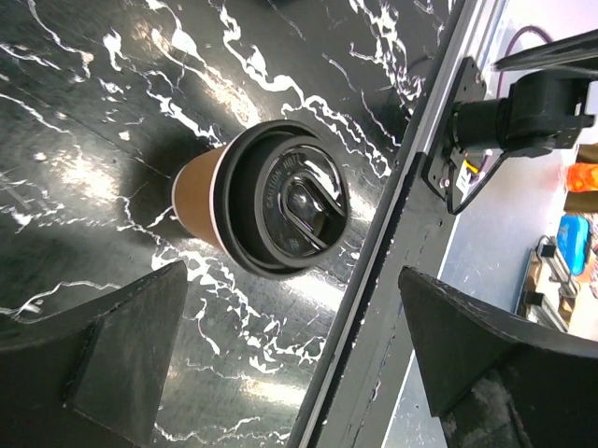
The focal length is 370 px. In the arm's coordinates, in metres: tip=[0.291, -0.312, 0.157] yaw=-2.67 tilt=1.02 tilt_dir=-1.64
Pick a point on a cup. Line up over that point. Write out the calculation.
Cup: at (264, 198)
Going straight down, the gripper lands at: (234, 260)
Offset right in the image ≈ 0.008 m
Offset up in the image ≈ 0.032 m
Image right, in the arm's axes = (cos(yaw), sin(yaw)) = (cos(-2.67), sin(-2.67)) = (-0.891, -0.454)
Image up, in the arm's axes = (-sin(yaw), cos(yaw)) = (0.454, -0.891)
Move = offset right × image right + offset up × image up = 0.008 × (-0.891, -0.454) + 0.032 × (0.454, -0.891) = (0.007, -0.032) m
Target = tip + move = (0.291, -0.312) + (0.007, -0.032) = (0.298, -0.344) m
Length of the move = √(0.007² + (-0.032)²) = 0.033 m
Lined up before the move (within 0.02 m)? 0.033 ≥ 0.02, so no
